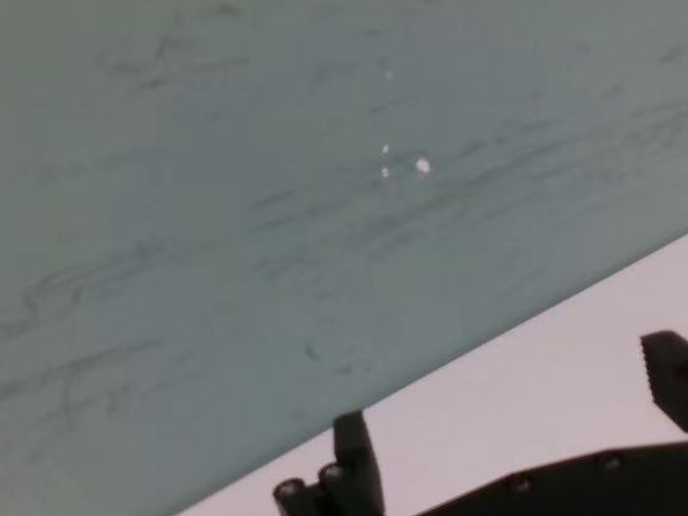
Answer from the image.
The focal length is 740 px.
Query: From where the camera stands, is pixel (x=82, y=73) or pixel (x=471, y=154) closer?
Options: pixel (x=82, y=73) | pixel (x=471, y=154)
Result: pixel (x=82, y=73)
Query: does pixel (x=239, y=204) sit further than 800mm away from the lens
Options: No | Yes
Result: No
Query: Is pixel (x=20, y=441) or is pixel (x=631, y=120) the farther one from the camera?
Options: pixel (x=20, y=441) | pixel (x=631, y=120)
Result: pixel (x=631, y=120)
Query: distance from camera to pixel (x=226, y=437)?
Options: 643mm | 267mm | 172mm | 414mm
Result: 414mm
Query: Tell me the distance from the viewpoint to pixel (x=193, y=322).
Options: 398mm | 184mm | 864mm
Result: 398mm
